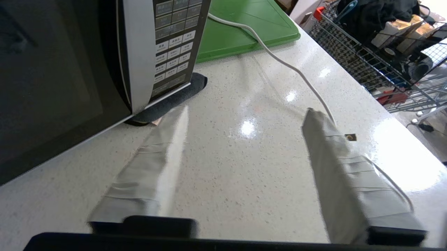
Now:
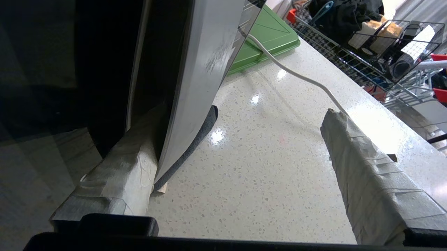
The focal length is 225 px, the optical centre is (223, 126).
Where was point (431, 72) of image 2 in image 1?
out of view
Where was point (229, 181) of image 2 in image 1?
[205, 128]
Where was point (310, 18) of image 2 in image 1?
[335, 16]
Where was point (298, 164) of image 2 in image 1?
[266, 128]
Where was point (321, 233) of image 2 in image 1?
[269, 176]
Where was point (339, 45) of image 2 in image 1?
[360, 43]
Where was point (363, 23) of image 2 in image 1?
[387, 23]
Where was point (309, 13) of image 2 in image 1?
[336, 11]
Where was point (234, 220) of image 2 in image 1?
[201, 151]
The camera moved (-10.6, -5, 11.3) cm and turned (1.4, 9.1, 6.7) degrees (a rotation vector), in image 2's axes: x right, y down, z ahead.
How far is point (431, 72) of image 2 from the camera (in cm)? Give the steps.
In image 1: out of view, so can't triangulate
Depth ≈ 94.5 cm
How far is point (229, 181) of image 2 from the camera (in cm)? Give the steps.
In image 1: (205, 128)
Lens distortion: small
Corrected for the turn = (205, 128) rotated by (-1.4, -9.1, -6.7) degrees = (169, 138)
Parallax in x = 169 - 229 = -60 px
Pixels from centre = 169 - 223 = -54 px
Depth = (focal length × move right - pixels from centre × move ahead) / parallax = (225 × (-10.6) - (-54) × 11.3) / (-60) = (-2385 - (-610.2)) / (-60) = -1774.8 / (-60) = 29.6 cm
